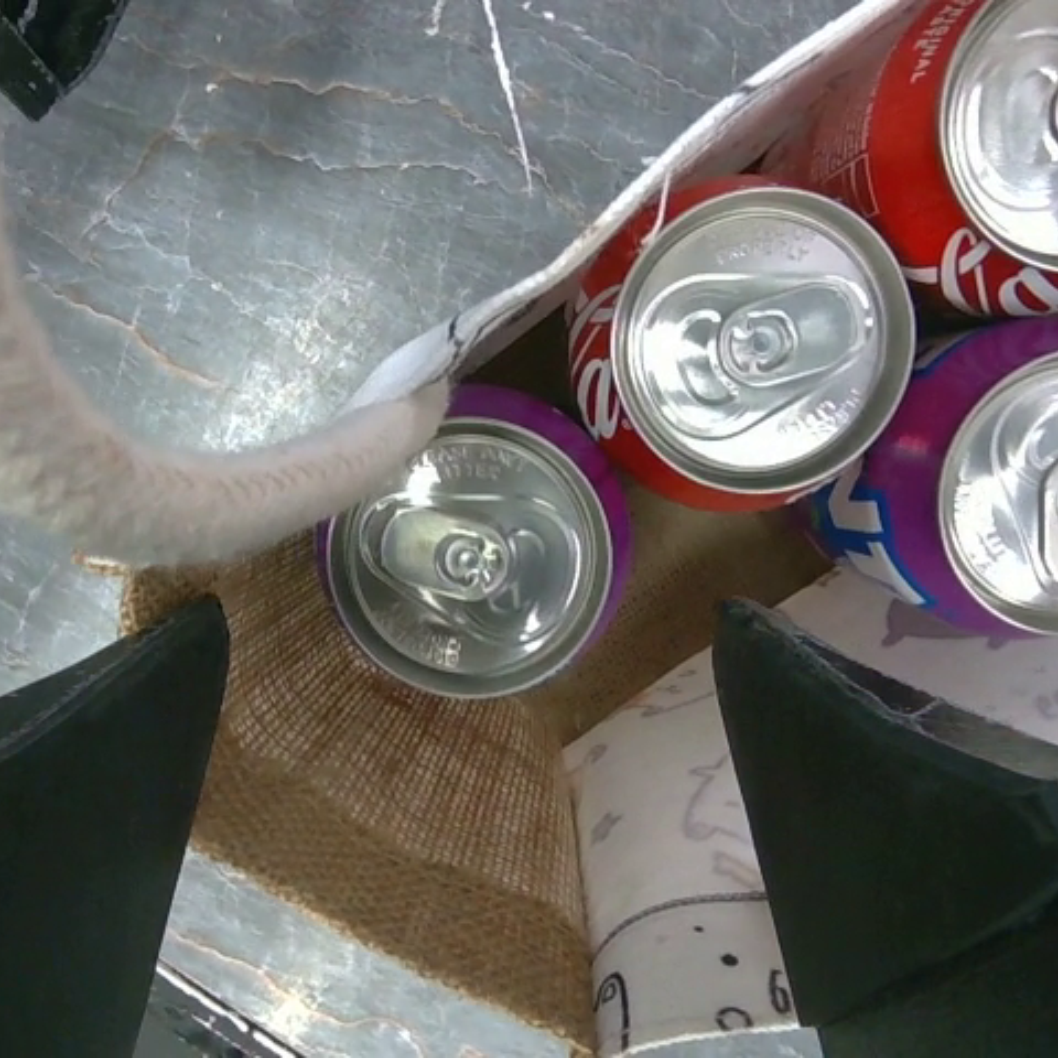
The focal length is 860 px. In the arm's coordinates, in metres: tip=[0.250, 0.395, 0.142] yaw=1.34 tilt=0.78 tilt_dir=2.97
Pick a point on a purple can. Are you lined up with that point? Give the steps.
Purple can: pixel (472, 578)
Where the gripper would land if lowered vertically: (469, 612)
Offset right in the picture ≈ 0.001 m
Offset up in the picture ≈ 0.006 m
Picture right, in the arm's axes = (cos(yaw), sin(yaw)) = (cos(1.34), sin(1.34)) = (0.229, 0.973)
Picture up, in the arm's axes = (-sin(yaw), cos(yaw)) = (-0.973, 0.229)
Move = offset right × picture right + offset up × picture up = 0.001 × (0.229, 0.973) + 0.006 × (-0.973, 0.229) = (-0.006, 0.002) m
Target = tip + move = (0.250, 0.395) + (-0.006, 0.002) = (0.244, 0.397) m
Distance to move = √((-0.006)² + 0.002²) = 0.006 m
Lined up (within 0.02 m)? 0.006 < 0.02, so yes
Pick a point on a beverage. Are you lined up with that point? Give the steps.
Beverage: pixel (743, 331)
Where the gripper would land if lowered vertically: (469, 612)
Offset right in the picture ≈ 0.049 m
Offset up in the picture ≈ 0.051 m
Picture right, in the arm's axes = (cos(yaw), sin(yaw)) = (cos(1.34), sin(1.34)) = (0.229, 0.973)
Picture up, in the arm's axes = (-sin(yaw), cos(yaw)) = (-0.973, 0.229)
Move = offset right × picture right + offset up × picture up = 0.049 × (0.229, 0.973) + 0.051 × (-0.973, 0.229) = (-0.038, 0.059) m
Target = tip + move = (0.250, 0.395) + (-0.038, 0.059) = (0.212, 0.454) m
Distance to move = √((-0.038)² + 0.059²) = 0.070 m
Lined up (within 0.02 m)? 0.070 ≥ 0.02, so no
